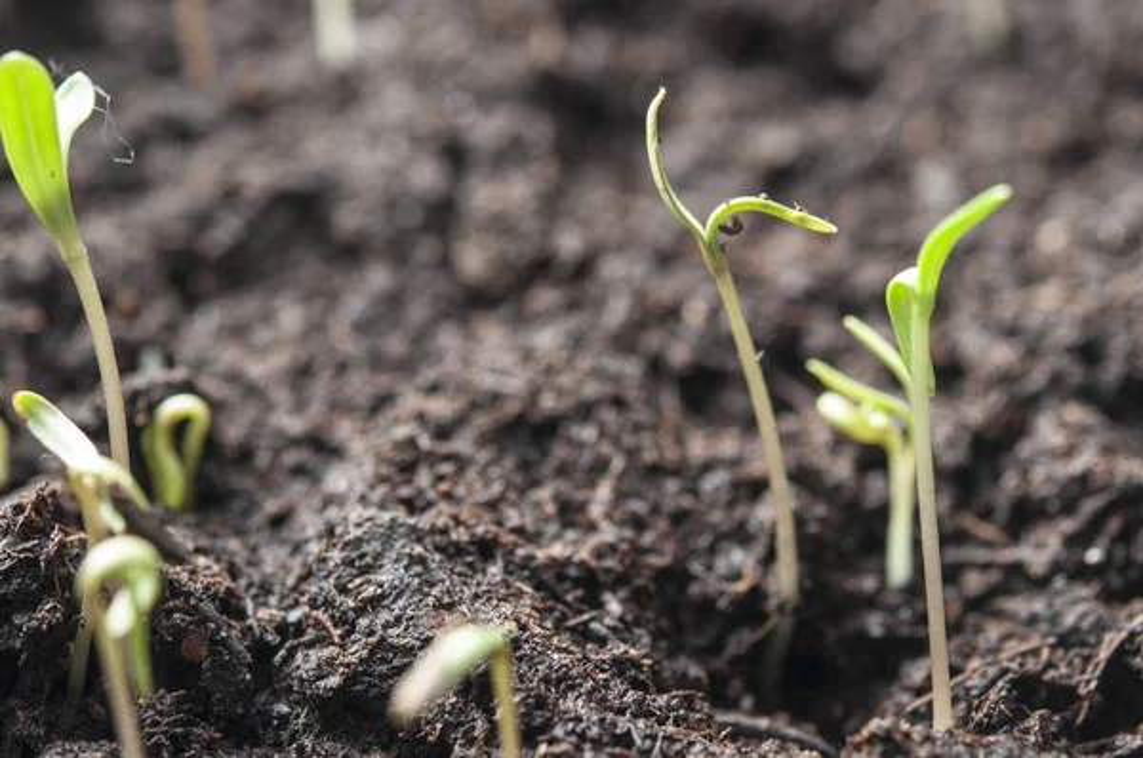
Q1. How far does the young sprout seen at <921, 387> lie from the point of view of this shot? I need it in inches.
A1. 5.2

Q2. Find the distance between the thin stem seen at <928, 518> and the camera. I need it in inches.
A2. 5.3

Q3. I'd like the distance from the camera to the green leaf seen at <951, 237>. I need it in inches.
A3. 4.8

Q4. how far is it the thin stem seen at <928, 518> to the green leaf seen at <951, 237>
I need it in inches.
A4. 0.9

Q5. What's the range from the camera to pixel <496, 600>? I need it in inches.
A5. 5.6

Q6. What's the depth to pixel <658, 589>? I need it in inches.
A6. 6.2

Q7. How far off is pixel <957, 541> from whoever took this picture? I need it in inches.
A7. 6.7

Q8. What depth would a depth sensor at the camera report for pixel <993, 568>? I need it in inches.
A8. 6.5

